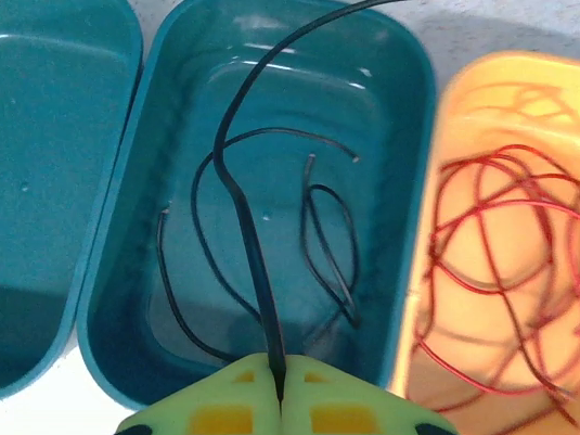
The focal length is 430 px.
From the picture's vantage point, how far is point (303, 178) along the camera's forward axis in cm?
29.3

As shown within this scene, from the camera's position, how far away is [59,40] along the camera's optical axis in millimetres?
295

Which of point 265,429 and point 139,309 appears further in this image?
point 139,309

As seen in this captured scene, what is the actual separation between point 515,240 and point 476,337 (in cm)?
7.2

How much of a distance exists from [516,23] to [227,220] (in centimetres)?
26.6

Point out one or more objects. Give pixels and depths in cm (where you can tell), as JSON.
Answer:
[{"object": "red cable", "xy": [513, 250]}, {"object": "orange bin", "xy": [535, 87], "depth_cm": 27.0}]

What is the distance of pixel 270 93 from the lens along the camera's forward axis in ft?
0.99

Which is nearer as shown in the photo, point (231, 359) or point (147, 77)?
point (147, 77)

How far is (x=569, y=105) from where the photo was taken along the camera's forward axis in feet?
0.92

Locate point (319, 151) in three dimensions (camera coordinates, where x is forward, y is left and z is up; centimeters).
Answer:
(29.7, -2.0, 4.6)

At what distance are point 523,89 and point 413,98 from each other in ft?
0.25

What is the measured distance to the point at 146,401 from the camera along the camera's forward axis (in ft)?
0.68

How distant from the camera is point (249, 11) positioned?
0.859 feet

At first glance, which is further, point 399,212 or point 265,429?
point 399,212

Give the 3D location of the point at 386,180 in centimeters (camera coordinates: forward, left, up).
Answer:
(28.3, -6.3, 2.4)

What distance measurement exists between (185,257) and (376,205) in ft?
0.43

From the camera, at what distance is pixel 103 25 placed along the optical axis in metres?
0.27

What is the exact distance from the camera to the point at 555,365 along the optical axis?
280 mm
